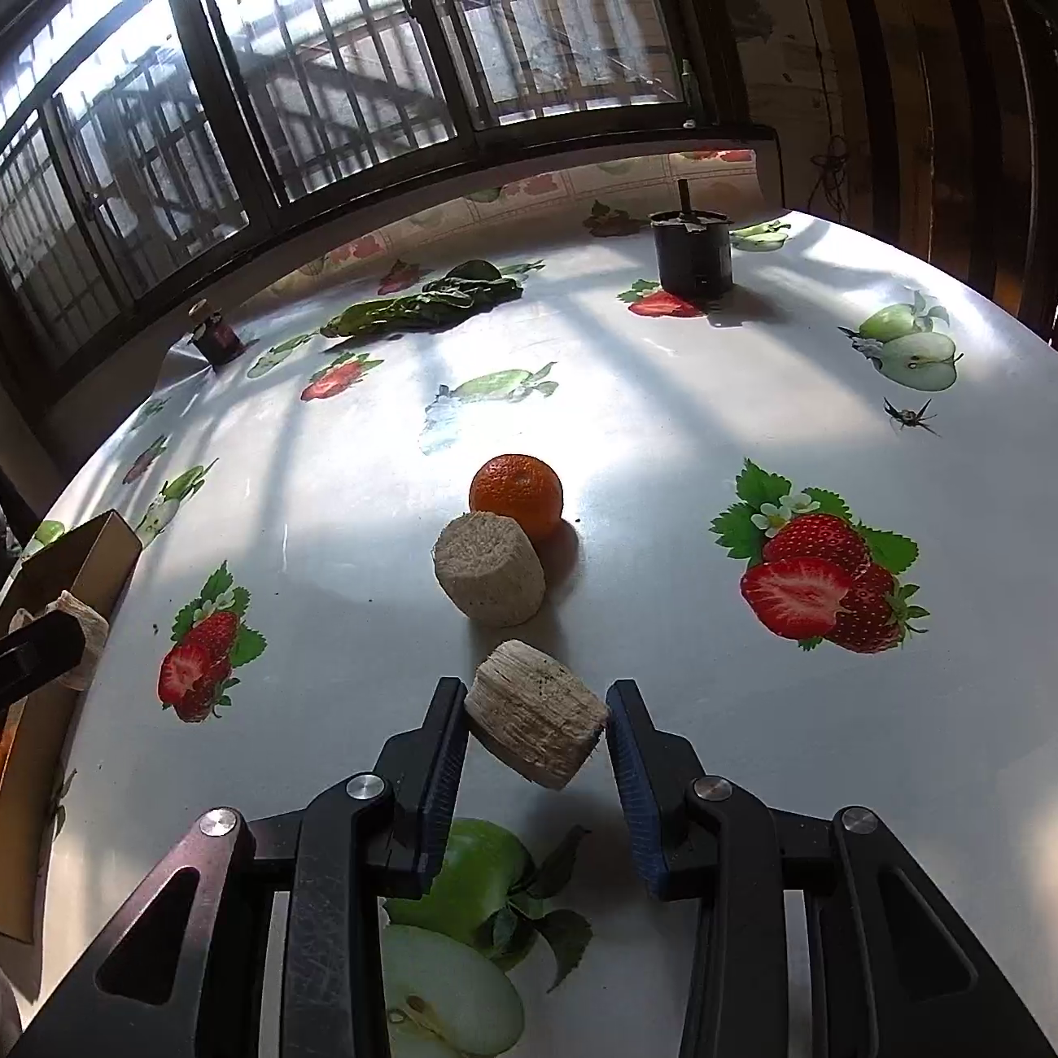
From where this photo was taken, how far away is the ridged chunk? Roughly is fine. around 103 mm
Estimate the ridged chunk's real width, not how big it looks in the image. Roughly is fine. around 32 mm
